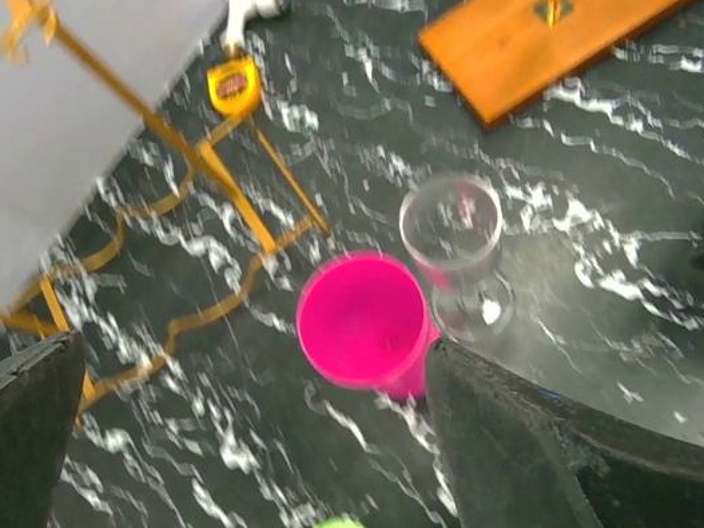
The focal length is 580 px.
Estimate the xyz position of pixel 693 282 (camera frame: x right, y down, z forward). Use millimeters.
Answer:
(259, 15, 486)

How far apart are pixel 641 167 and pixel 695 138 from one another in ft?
0.15

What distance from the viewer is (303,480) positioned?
512 mm

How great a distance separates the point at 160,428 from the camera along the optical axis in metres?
0.56

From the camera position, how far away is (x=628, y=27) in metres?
0.54

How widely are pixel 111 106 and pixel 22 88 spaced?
11.1 cm

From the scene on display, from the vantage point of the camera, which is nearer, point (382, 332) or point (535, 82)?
point (382, 332)

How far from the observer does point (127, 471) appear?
1.815 ft

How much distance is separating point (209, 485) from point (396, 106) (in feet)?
1.36

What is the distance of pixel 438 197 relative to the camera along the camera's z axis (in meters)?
0.34

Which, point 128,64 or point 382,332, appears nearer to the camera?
point 382,332

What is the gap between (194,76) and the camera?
674mm

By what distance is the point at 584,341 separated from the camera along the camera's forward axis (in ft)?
1.61

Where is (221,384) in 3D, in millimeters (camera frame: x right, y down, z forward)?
(-129, 119, 556)

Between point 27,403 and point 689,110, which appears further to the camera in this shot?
point 689,110

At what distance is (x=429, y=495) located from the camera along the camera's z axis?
0.48m

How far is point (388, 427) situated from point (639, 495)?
0.45m
